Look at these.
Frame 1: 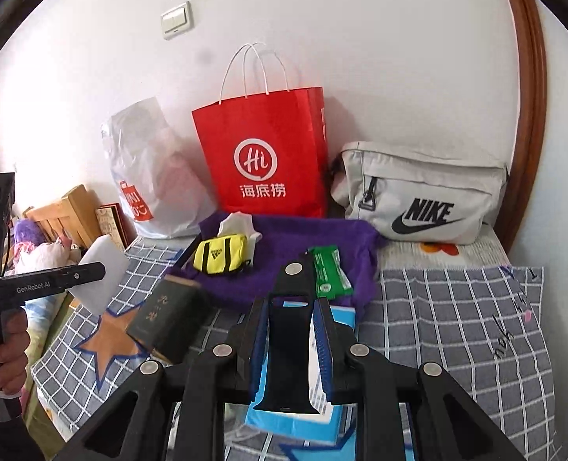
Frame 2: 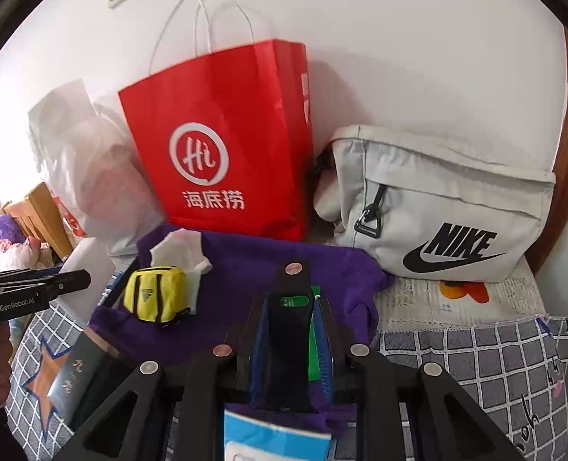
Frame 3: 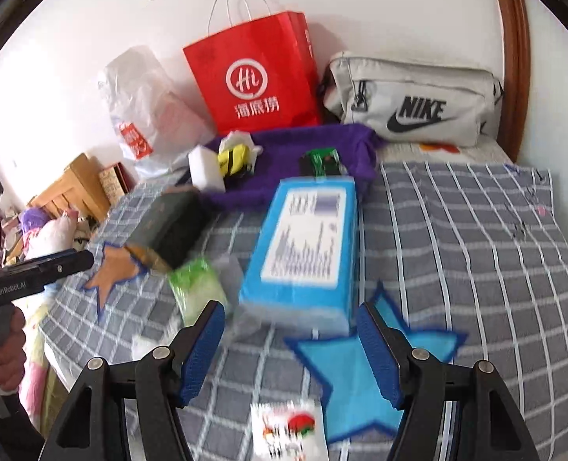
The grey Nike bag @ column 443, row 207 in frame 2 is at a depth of 8.6 inches.
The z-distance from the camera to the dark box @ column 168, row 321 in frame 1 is 11.0 inches.
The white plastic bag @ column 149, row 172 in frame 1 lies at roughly 16.2 inches from the camera.
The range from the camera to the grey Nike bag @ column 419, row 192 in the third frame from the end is 14.4 inches.
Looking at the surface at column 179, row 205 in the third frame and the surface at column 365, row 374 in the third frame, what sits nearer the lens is the surface at column 365, row 374 in the third frame.
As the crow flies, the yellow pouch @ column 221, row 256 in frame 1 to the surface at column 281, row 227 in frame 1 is 5.4 inches.
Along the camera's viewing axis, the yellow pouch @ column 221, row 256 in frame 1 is 16.1 inches out.
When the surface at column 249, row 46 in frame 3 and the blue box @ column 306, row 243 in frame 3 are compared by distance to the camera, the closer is the blue box @ column 306, row 243 in frame 3.
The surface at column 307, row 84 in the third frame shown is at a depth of 15.2 inches.
